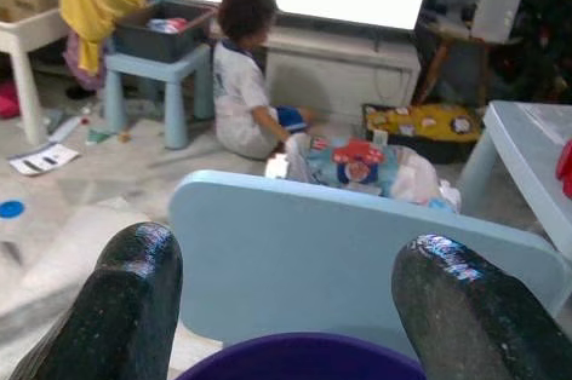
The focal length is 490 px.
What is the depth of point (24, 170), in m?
1.48
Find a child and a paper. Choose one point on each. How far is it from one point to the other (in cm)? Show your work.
Child: at (250, 127), depth ≈ 154.5 cm
Paper: at (49, 157), depth ≈ 153.5 cm
Gap across the image ≈ 63.5 cm
Depth gap = 154.5 - 153.5 = 1.0 cm
Distance = sqrt(gap across the image^2 + depth gap^2) = sqrt(63.5^2 + 1.0^2) = 63.5 cm
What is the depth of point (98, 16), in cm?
147.5
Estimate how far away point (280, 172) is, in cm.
105.0
